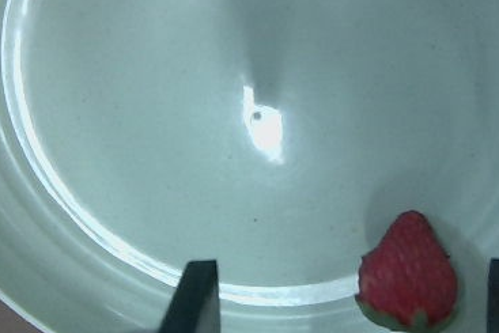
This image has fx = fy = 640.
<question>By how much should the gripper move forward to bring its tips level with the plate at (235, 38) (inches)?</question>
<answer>Around 1.1in forward.</answer>
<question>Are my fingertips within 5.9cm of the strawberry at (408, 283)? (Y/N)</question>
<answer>Y</answer>
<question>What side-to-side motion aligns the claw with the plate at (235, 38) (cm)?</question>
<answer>Best guess: 3.2cm left.</answer>
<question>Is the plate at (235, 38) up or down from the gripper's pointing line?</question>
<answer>The gripper should go up.</answer>
